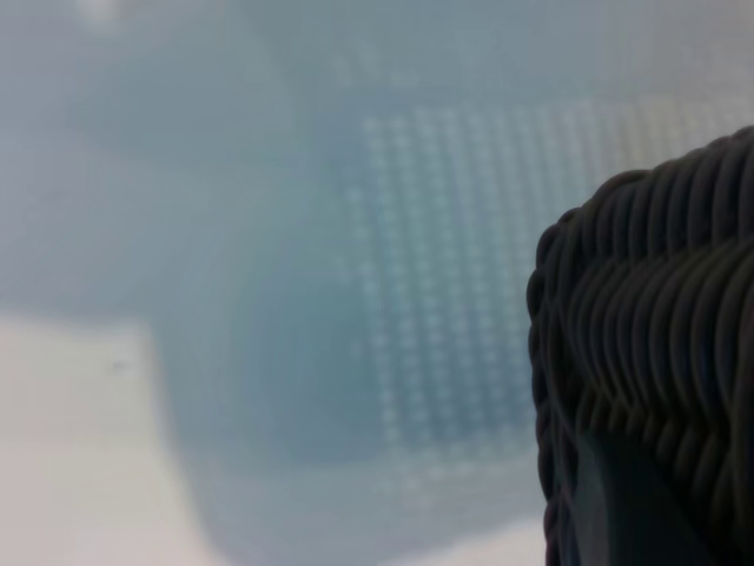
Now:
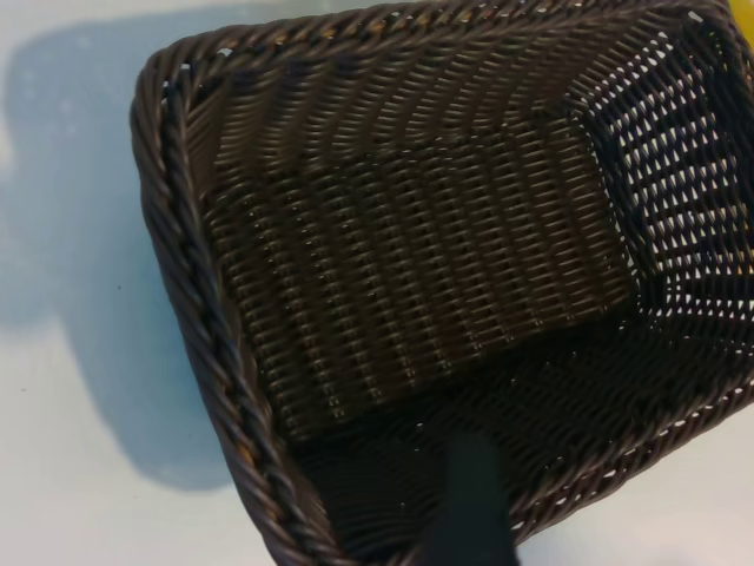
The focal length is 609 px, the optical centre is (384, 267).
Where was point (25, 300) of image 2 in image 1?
[240, 354]
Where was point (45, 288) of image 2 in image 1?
[266, 348]
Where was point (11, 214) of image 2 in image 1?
[270, 247]
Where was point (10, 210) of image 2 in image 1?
[270, 242]
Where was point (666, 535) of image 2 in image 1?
out of view
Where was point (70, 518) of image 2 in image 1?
out of view
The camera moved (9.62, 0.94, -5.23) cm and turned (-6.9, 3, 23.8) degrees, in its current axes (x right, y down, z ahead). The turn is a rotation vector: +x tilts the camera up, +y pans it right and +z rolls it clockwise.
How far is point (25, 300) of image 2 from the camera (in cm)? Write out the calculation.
Match in image 1: (240, 354)
Lens distortion: small
Without the rotation = (240, 354) rotated by (6.9, -3, -23.8) degrees = (242, 340)
Shift in x = 242 − 25 = 217 px
Pixels from centre = 242 − 384 = -142 px
Depth = (focal length × move right − pixels from centre × move ahead) / shift = (609 × 9.62 − (-142) × (-5.23)) / 217 = (5858.58 − 742.66) / 217 = 5115.92 / 217 = 23.6 cm
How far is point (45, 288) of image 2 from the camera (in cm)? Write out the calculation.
Match in image 1: (266, 348)
Lens distortion: small
Without the rotation = (266, 348) rotated by (6.9, -3, -23.8) degrees = (263, 324)
Shift in x = 263 − 45 = 218 px
Pixels from centre = 263 − 384 = -121 px
Depth = (focal length × move right − pixels from centre × move ahead) / shift = (609 × 9.62 − (-121) × (-5.23)) / 218 = (5858.58 − 632.83) / 218 = 5225.75 / 218 = 24.0 cm
